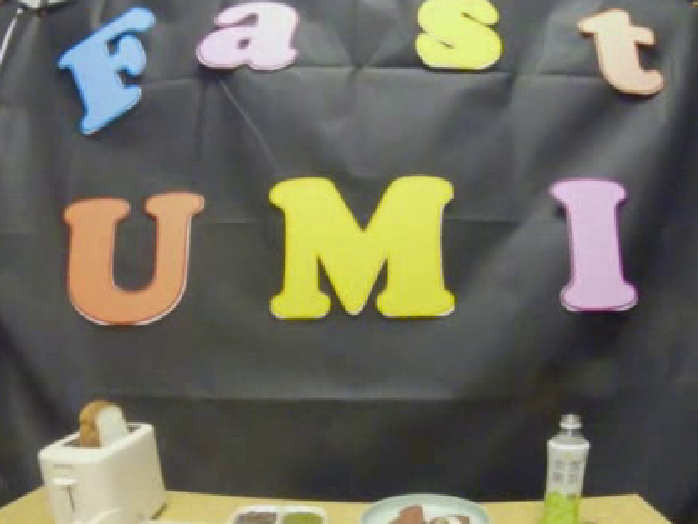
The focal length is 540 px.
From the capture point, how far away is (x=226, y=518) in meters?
0.79

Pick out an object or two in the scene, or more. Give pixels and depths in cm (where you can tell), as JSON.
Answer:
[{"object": "green bottle", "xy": [564, 481], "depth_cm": 64.2}, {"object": "white toaster", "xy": [101, 482], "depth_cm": 63.2}, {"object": "small tray", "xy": [277, 518]}]

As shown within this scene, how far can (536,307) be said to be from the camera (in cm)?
96.8

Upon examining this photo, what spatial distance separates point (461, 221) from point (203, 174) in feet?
1.72

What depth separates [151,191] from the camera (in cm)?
106.8

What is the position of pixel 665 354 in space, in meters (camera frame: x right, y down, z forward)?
(0.632, 0.188, 0.934)

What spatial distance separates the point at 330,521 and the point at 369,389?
303mm

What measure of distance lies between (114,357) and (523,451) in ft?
2.77

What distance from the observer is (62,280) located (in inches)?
41.06

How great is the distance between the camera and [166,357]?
1.01m

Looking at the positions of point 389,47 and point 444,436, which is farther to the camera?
point 389,47

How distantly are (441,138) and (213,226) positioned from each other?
19.34 inches

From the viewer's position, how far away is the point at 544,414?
0.94 meters

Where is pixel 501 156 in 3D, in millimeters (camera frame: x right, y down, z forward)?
(298, -252, 1042)

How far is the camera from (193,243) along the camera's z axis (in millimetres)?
1047

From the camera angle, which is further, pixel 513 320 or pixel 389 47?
pixel 389 47

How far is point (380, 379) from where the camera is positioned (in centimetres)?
97.8
